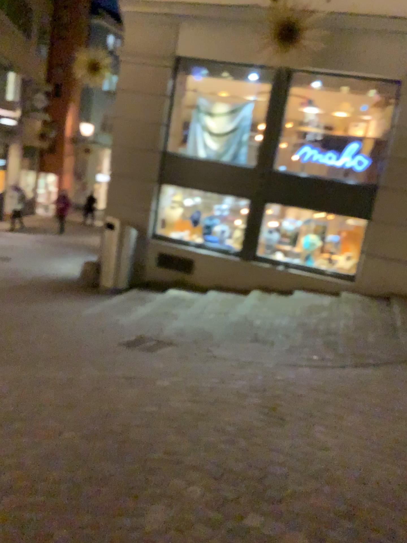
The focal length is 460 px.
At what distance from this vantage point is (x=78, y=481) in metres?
2.18

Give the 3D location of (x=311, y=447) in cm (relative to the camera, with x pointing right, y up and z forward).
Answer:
(63, -105, 265)

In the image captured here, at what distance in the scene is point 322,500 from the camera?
2164 millimetres

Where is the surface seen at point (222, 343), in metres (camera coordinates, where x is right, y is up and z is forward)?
(0.20, -0.79, 4.66)

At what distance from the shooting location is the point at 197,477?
2.29 meters

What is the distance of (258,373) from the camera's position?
12.7 feet

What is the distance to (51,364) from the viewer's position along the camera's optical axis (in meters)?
3.69

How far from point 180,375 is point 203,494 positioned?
5.16 feet

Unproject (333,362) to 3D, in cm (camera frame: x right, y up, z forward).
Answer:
(119, -89, 420)

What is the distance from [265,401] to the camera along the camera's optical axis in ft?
10.8

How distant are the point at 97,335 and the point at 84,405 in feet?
5.51

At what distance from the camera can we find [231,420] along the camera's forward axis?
116 inches

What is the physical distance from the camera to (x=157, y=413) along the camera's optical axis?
9.71 feet

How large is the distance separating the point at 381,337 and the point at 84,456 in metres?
3.65

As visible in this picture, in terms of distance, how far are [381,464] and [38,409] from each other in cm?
206

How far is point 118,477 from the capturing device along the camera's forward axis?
2238mm
